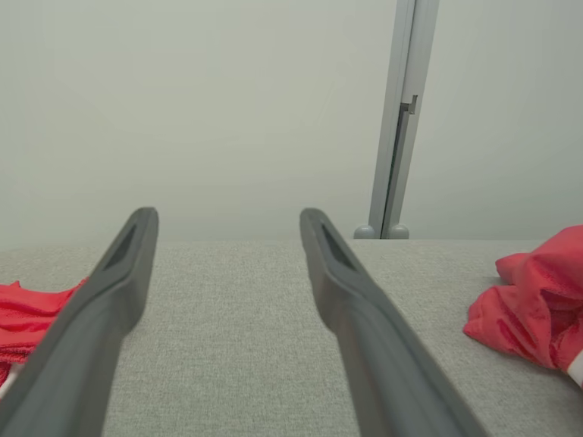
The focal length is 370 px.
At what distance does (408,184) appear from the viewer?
767 millimetres

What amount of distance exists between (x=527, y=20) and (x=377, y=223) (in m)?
0.441

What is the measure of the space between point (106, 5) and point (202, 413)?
0.633 m

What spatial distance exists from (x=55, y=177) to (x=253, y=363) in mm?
618

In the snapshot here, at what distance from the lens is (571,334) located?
0.278m

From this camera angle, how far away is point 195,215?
74.3cm

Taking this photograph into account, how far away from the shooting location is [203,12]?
0.587 meters

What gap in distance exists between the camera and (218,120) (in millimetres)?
666

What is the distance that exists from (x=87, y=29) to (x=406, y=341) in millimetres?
713

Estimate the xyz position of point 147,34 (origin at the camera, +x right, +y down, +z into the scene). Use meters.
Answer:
(-0.245, -0.317, 0.589)

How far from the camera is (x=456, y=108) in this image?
70.9 centimetres

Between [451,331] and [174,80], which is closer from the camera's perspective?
[451,331]

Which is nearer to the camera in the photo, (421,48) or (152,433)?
(152,433)

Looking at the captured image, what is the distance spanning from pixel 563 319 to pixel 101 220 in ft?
2.402

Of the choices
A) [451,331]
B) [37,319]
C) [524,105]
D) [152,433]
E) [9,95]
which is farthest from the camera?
[524,105]

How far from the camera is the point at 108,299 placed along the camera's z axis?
0.235ft

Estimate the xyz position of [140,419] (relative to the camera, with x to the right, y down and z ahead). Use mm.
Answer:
(-97, 131, 235)

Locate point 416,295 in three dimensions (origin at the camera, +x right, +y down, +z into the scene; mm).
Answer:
(116, 72, 371)

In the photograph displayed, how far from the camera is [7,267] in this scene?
0.398 metres

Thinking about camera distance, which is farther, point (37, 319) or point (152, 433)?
point (37, 319)

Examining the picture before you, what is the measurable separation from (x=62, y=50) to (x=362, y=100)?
54.3 centimetres

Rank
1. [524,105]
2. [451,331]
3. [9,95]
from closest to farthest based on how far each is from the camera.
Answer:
[451,331] < [9,95] < [524,105]

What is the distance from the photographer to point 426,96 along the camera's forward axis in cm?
69.3
